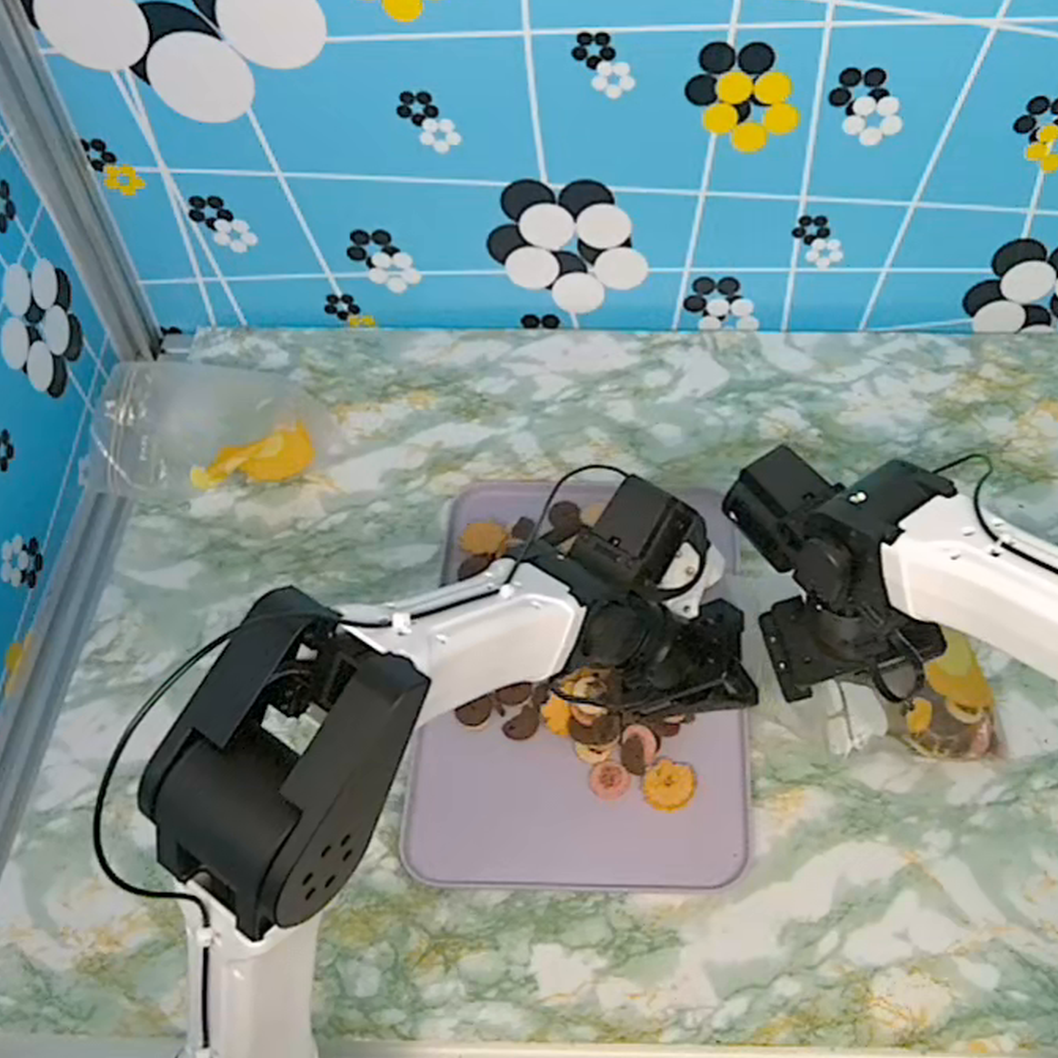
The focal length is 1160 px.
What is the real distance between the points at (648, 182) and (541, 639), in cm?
59.5
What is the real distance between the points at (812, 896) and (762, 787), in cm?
8.9
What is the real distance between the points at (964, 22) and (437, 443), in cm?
61.7
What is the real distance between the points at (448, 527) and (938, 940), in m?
0.534
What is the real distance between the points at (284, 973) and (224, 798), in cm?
13.5
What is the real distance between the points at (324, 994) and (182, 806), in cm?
38.6
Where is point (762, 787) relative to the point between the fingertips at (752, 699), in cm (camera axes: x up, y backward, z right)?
-7.1, -0.3, 0.8
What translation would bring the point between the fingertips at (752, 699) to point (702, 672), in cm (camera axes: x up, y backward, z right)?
3.8, 8.6, -4.6
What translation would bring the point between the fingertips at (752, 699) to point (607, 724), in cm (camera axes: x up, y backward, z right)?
-2.4, -1.8, -11.5
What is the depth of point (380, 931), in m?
0.854
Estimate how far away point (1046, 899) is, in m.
0.867
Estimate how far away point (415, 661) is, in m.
0.549
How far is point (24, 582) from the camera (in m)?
1.055
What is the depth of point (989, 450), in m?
1.142
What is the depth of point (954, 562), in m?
0.615
